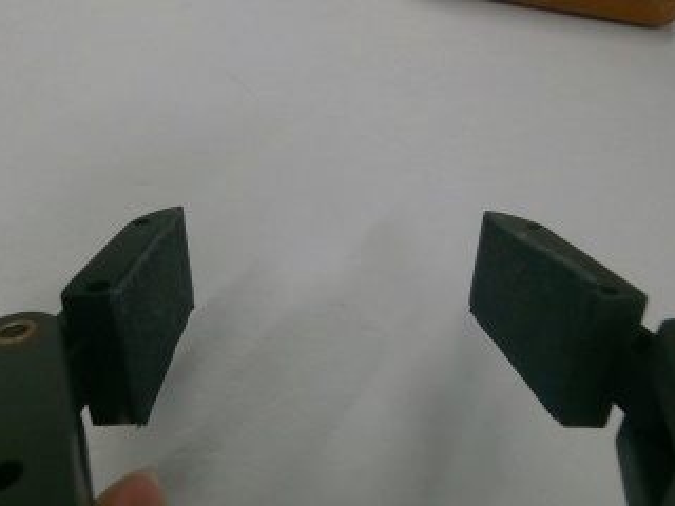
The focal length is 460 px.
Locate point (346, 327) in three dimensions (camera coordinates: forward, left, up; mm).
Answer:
(125, -2, -20)

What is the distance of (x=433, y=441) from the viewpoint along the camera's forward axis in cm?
11.4

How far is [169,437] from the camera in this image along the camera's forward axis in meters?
0.104

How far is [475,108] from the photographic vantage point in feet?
0.577

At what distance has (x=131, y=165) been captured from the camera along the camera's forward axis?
0.137 meters

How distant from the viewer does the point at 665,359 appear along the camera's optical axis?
6.7 centimetres

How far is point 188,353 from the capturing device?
114mm

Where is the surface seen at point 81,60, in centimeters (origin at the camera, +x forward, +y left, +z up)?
(15.5, 9.1, 6.8)

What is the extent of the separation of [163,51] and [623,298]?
162 millimetres

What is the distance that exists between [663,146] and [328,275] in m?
0.144

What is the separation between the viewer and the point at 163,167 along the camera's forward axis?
139 mm

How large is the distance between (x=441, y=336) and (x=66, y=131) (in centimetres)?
13.1

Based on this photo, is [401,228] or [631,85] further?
[631,85]

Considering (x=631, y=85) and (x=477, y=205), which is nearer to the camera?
(x=477, y=205)

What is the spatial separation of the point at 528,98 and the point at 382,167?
7.4cm

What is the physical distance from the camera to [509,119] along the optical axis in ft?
0.579

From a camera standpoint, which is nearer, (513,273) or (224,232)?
(513,273)

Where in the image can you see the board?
(625,9)
